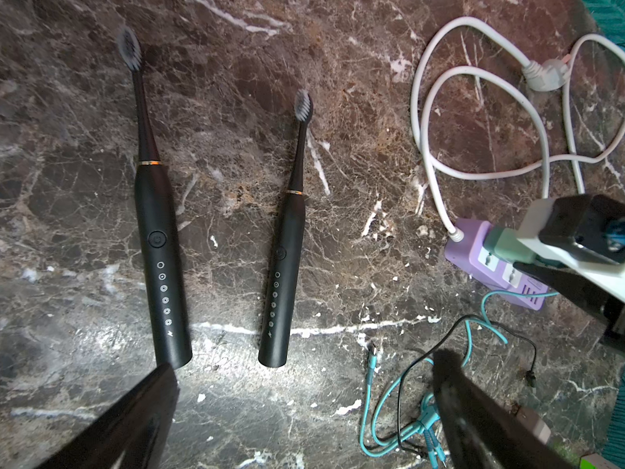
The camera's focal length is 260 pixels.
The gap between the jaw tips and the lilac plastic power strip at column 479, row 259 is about 10.7 in.
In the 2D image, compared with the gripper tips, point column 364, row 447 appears lower.
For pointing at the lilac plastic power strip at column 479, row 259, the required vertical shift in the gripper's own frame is down.
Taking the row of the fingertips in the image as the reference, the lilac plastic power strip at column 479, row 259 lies above it.
